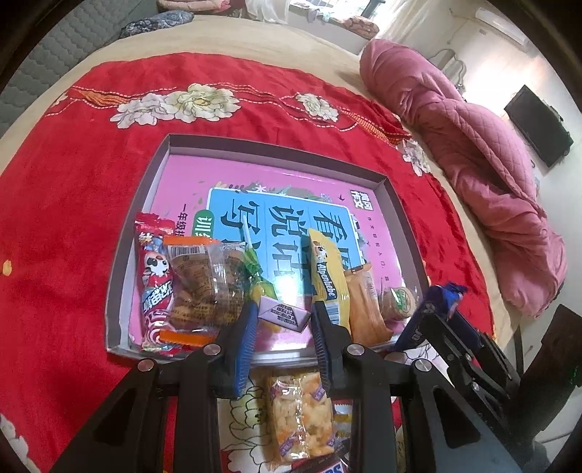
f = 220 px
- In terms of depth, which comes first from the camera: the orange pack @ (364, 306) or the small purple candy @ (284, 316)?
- The small purple candy sits closer.
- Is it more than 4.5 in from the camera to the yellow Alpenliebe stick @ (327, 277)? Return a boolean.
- True
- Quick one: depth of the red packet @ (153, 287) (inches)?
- 5 in.
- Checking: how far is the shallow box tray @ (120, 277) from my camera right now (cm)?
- 13 cm or so.
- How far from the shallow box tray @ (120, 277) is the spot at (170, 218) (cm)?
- My estimate is 8 cm.
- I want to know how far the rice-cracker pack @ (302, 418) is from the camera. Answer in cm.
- Estimated at 13 cm.
